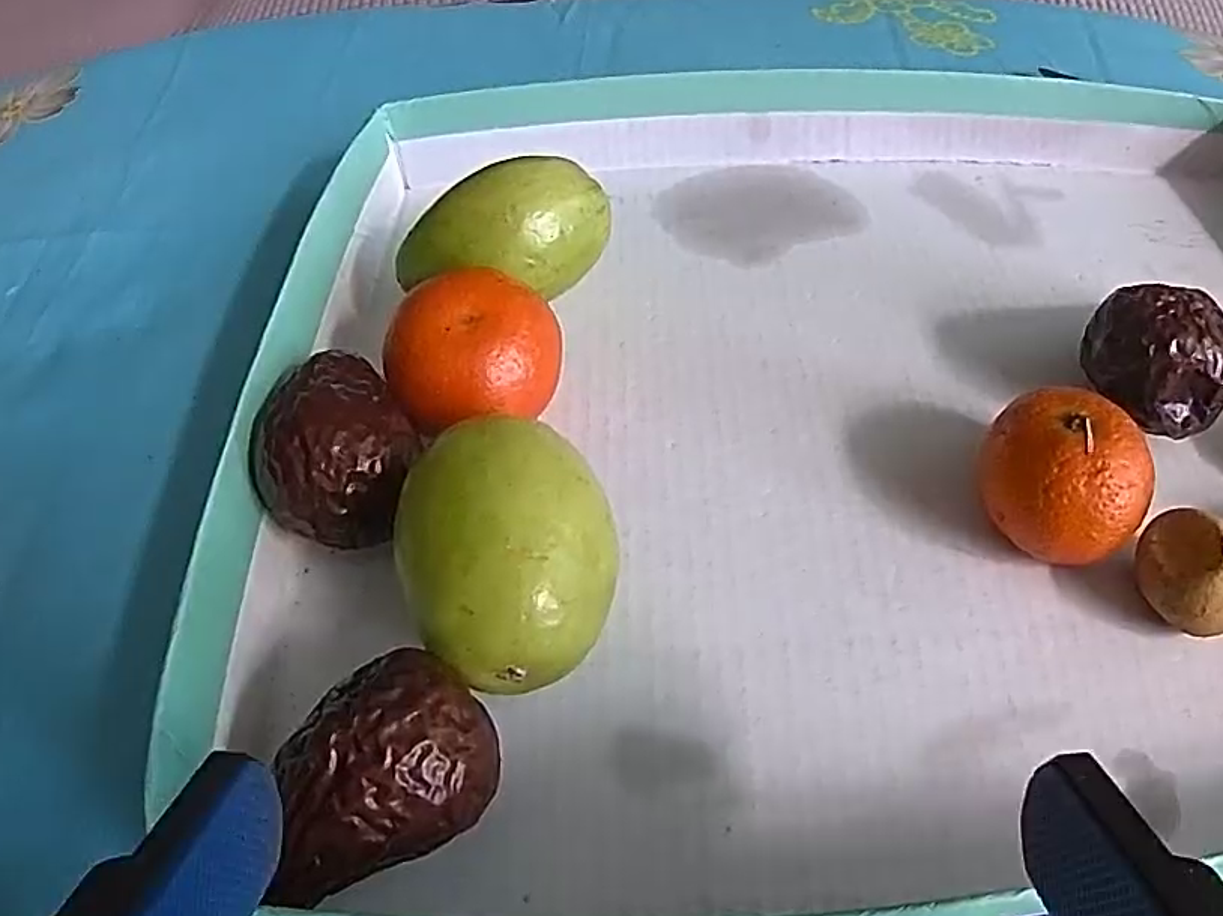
Determine the physical width of the green fruit at pixel (502, 536).
37 mm.
How far from the camera would you say the green fruit at pixel (502, 536) is?
145 mm.
Need to know the nearer one: the dark wrinkled fruit at pixel (394, 760) or the dark round fruit at pixel (335, 449).
The dark wrinkled fruit.
